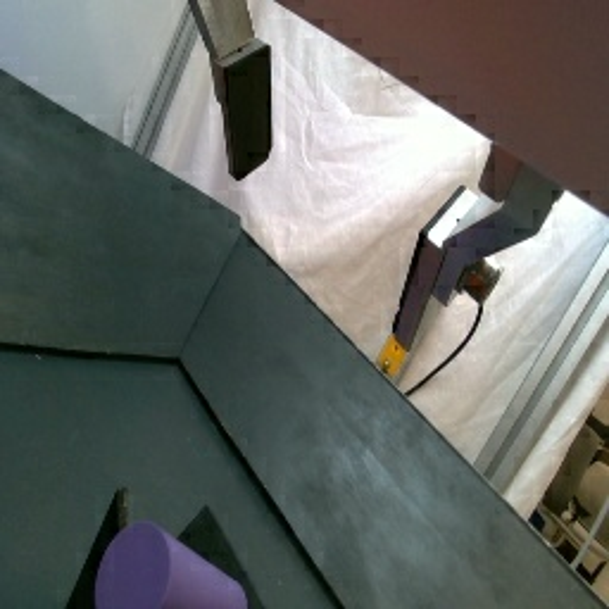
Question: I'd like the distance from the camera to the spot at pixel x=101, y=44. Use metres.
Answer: 0.859 m.

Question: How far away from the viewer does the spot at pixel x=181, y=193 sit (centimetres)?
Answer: 55.2 cm.

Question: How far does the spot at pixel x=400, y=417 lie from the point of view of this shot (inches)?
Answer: 19.0 in.

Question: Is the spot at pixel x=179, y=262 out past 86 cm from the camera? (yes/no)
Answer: No.

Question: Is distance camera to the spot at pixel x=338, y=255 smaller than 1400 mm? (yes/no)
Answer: Yes.

